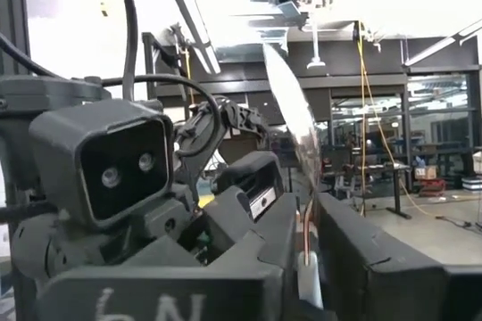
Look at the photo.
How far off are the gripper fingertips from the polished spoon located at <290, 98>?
4.1 centimeters away.
